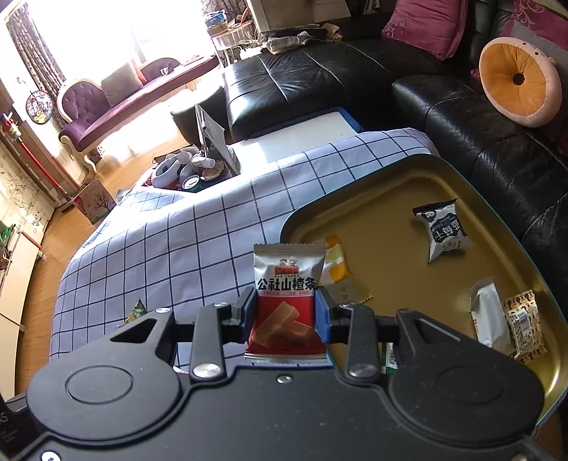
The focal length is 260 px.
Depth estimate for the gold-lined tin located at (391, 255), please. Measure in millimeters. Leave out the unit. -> 253
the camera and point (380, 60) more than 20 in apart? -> Yes
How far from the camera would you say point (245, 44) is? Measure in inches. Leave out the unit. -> 68.6
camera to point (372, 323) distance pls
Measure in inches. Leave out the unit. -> 3.1
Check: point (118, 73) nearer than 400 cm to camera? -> Yes
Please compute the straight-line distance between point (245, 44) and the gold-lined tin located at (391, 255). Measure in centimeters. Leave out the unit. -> 218.9
